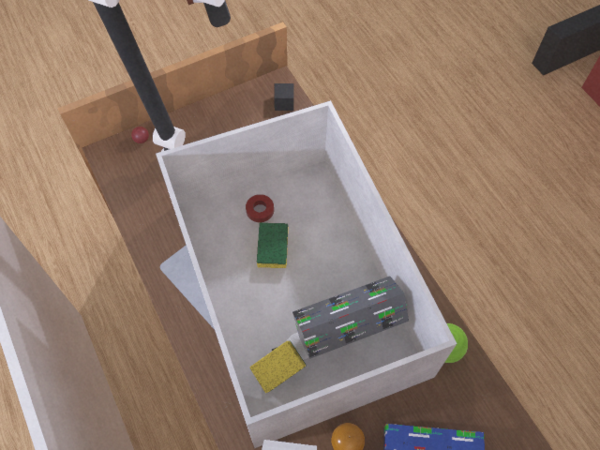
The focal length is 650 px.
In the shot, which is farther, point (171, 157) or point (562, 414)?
point (562, 414)

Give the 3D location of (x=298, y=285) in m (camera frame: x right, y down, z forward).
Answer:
(-0.003, 0.136, 1.455)

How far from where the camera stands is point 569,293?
2.401m

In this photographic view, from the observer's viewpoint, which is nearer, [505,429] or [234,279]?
[505,429]

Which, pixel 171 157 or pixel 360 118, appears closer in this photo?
pixel 171 157

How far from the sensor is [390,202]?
8.494 ft

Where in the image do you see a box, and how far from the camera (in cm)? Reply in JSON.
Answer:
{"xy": [351, 316], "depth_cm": 126.1}

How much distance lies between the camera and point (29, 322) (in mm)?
1480

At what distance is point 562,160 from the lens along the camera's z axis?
2.690 m

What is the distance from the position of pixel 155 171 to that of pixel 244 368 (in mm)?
557

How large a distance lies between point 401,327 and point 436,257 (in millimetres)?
1111

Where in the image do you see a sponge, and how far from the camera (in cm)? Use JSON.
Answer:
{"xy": [272, 246], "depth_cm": 147.1}

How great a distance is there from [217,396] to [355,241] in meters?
0.470

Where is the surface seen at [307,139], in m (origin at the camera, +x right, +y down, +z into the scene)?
(0.016, -0.201, 1.509)

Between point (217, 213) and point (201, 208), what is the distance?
4.3 cm

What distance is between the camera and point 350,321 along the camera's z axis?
4.151 ft

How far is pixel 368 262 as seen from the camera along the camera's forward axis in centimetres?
148.2

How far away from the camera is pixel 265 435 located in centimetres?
122.2

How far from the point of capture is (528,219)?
8.376 ft
